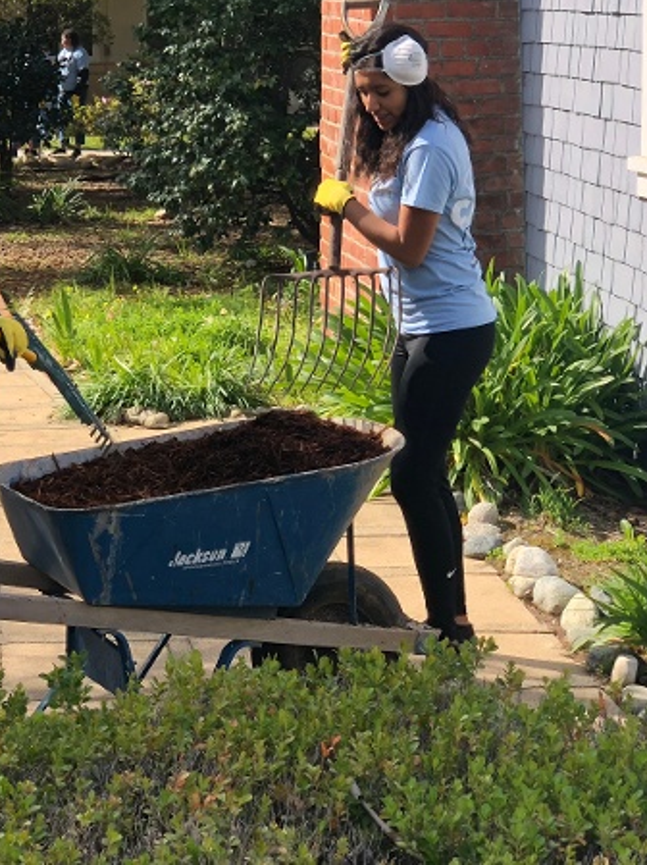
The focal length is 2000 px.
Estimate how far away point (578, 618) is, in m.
6.40
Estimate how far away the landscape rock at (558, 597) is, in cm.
671.5
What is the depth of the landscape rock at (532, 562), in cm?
696.5
